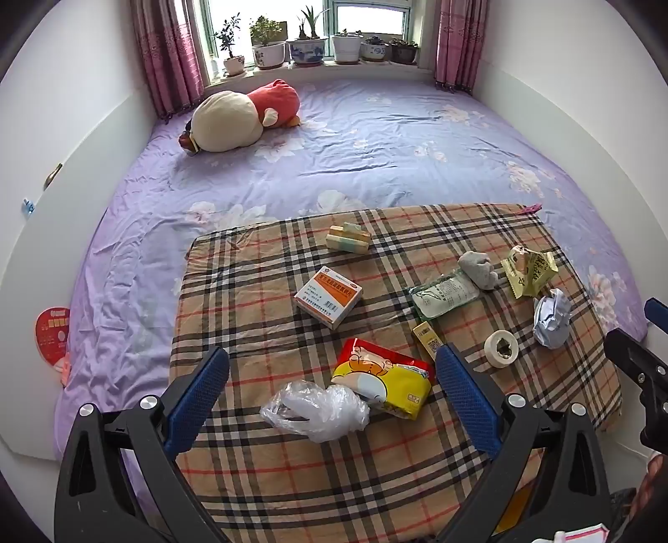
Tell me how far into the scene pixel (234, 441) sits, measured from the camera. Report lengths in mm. 183
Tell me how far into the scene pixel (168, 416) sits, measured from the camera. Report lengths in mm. 62
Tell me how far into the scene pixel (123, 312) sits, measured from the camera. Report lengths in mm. 493
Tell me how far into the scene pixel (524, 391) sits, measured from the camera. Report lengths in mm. 192
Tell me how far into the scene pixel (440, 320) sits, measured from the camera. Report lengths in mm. 248
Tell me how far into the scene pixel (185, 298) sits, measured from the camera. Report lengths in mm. 272
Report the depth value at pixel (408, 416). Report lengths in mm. 184
